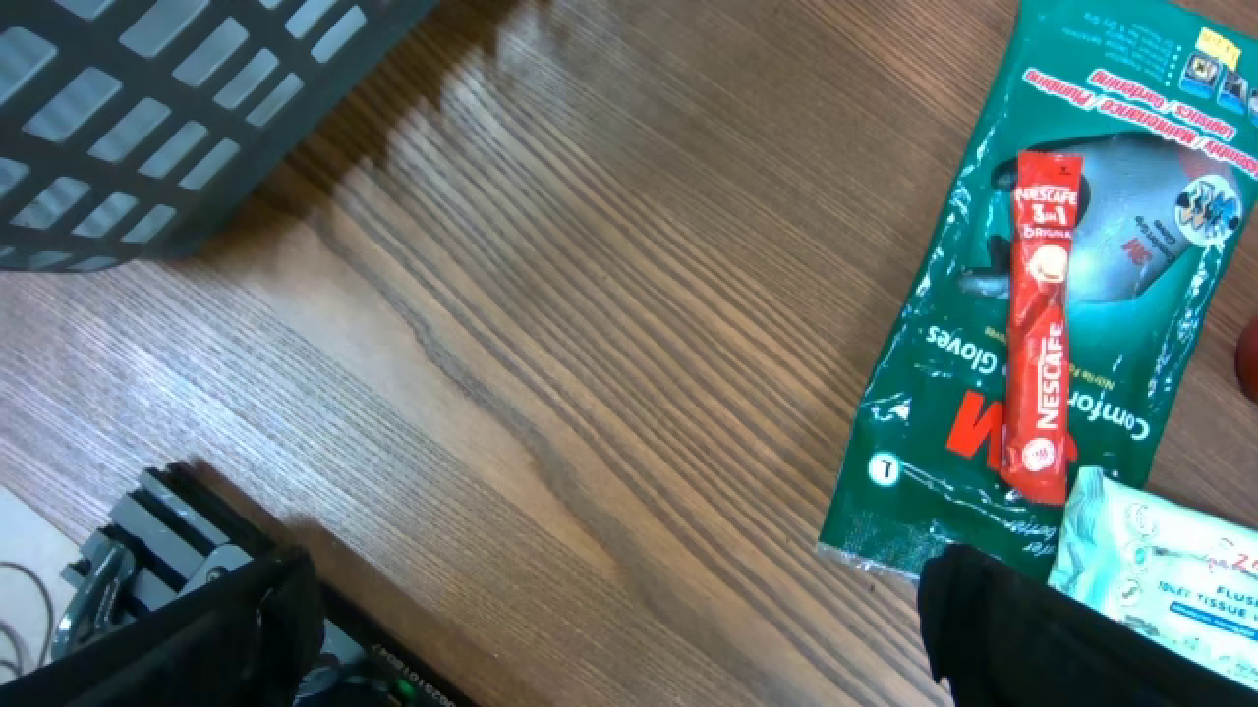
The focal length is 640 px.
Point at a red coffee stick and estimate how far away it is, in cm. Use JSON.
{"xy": [1046, 195], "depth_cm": 28.2}
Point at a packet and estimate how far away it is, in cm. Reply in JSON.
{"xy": [1121, 91], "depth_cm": 28.6}
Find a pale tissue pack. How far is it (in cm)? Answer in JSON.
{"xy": [1154, 562], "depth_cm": 26.5}
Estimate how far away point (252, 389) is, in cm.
29.8
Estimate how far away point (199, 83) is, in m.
0.213
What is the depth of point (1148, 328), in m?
0.286
